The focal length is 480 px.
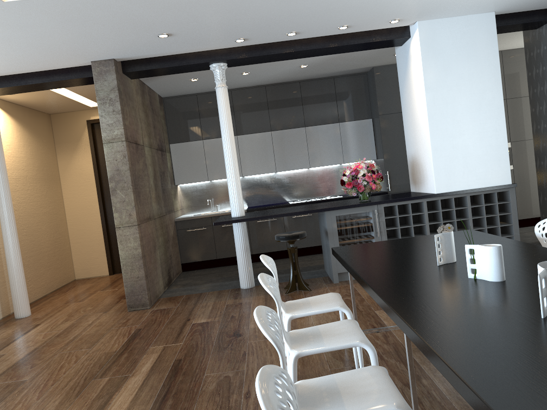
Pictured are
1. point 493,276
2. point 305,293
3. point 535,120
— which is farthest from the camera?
point 535,120

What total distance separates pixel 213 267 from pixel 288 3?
4.76 m

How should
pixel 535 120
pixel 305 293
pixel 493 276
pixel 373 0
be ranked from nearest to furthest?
1. pixel 493 276
2. pixel 373 0
3. pixel 305 293
4. pixel 535 120

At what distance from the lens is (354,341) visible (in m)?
2.57

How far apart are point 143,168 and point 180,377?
346 cm

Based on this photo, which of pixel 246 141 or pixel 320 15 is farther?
pixel 246 141

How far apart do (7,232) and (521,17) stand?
7.02 m

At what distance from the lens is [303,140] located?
841 centimetres

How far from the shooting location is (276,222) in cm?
806

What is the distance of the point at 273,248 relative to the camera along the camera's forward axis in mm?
8084

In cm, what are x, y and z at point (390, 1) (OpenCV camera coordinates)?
(118, -206, 487)

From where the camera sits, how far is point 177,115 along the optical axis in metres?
8.34

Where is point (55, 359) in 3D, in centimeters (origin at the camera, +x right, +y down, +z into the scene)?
(-197, 140, 434)

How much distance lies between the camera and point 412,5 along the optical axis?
200 inches

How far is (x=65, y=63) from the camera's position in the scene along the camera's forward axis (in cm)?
558

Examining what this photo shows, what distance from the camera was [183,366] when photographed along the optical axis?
3.76 m

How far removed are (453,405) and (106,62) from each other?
16.5ft

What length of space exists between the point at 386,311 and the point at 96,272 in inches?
294

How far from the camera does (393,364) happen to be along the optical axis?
3.30 m

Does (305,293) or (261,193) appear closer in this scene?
(305,293)

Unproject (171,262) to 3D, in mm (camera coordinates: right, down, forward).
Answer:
(-1557, 876, 7368)

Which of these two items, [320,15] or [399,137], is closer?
[320,15]

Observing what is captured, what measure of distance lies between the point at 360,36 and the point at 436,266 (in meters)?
3.96
